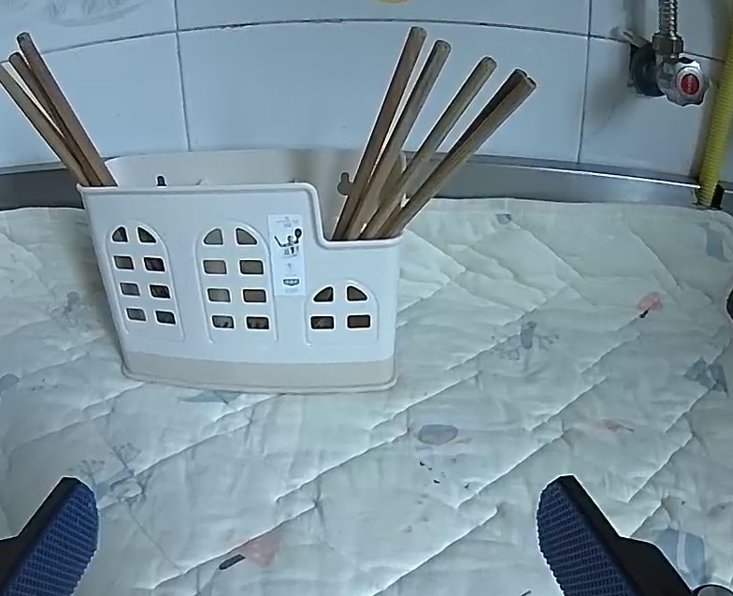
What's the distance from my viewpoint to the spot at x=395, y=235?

About 330 millimetres.

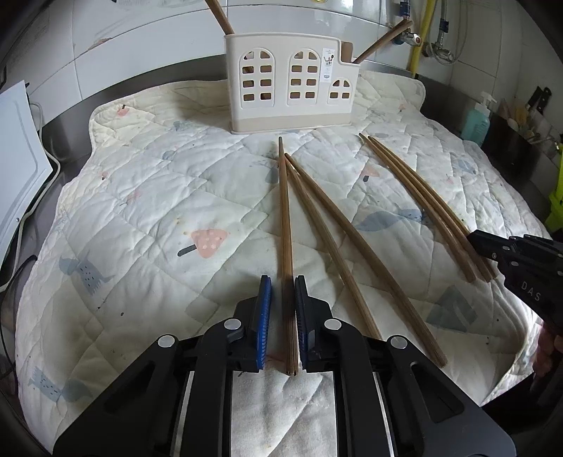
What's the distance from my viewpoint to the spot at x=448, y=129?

About 437 millimetres.

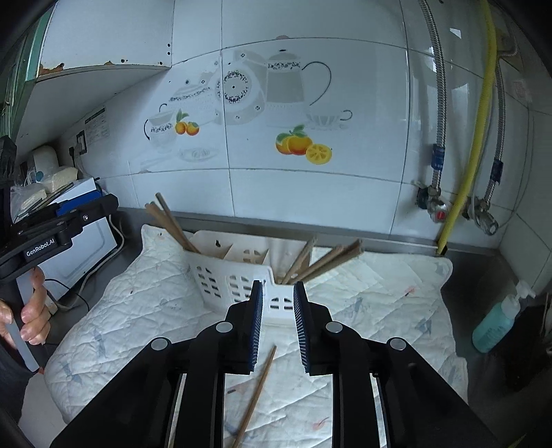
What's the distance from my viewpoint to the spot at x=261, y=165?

About 389 millimetres.

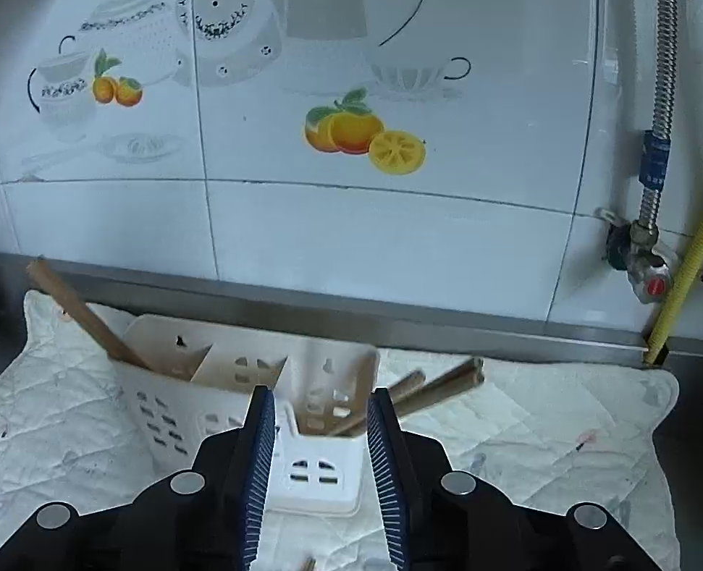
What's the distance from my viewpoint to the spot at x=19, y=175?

About 437 millimetres.

